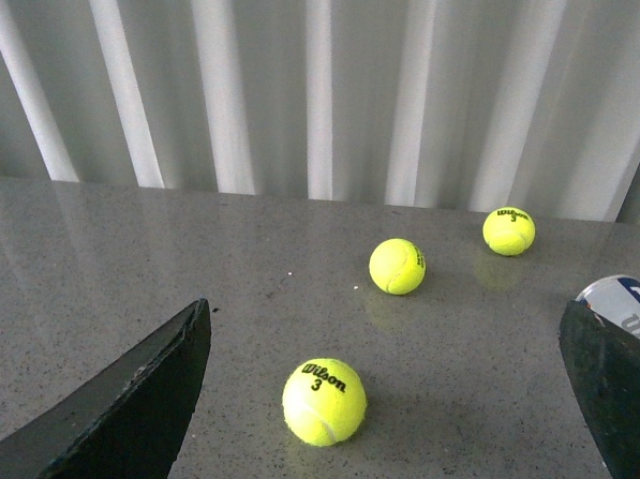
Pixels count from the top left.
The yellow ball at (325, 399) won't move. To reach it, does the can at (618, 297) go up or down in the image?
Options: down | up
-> down
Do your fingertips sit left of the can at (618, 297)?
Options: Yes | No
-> Yes
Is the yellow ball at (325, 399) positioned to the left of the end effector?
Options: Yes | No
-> Yes
